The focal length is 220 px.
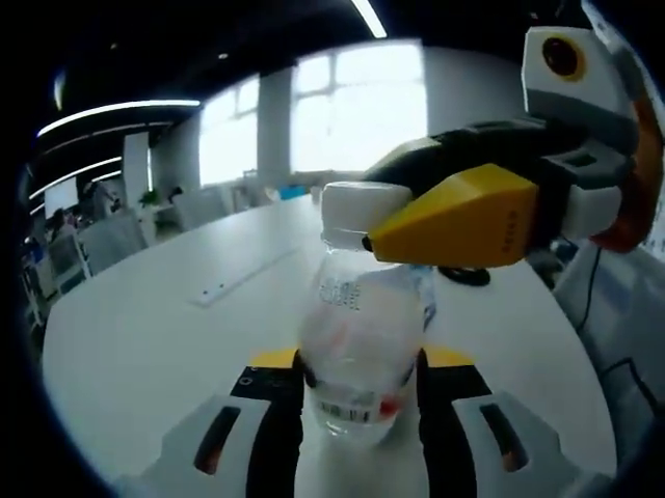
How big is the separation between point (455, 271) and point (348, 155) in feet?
7.866

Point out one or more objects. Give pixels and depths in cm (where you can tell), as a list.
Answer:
- white table (136, 332)
- white cap (358, 212): 6.6 cm
- clear plastic bottle (358, 353)
- long white strip (234, 285): 35.3 cm

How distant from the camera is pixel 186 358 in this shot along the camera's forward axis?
18.6 centimetres

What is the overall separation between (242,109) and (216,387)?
3.839 meters

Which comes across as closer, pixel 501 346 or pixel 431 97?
pixel 501 346

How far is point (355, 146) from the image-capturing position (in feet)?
7.762

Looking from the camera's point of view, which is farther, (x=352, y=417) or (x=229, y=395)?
(x=352, y=417)

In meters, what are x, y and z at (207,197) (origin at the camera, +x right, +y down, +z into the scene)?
(-1.074, -0.423, 1.320)

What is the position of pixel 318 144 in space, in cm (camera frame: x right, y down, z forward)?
(-44.0, -139.0, 250.2)

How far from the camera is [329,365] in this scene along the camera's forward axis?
8.3 centimetres

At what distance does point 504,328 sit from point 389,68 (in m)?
2.773

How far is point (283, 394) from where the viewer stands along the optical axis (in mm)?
68

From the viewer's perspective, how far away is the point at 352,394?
0.267ft

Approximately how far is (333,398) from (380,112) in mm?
2649

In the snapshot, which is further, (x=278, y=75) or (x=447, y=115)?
(x=278, y=75)

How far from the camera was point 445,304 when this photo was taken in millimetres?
303

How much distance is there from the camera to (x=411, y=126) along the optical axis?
6.720ft

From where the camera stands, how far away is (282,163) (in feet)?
8.976
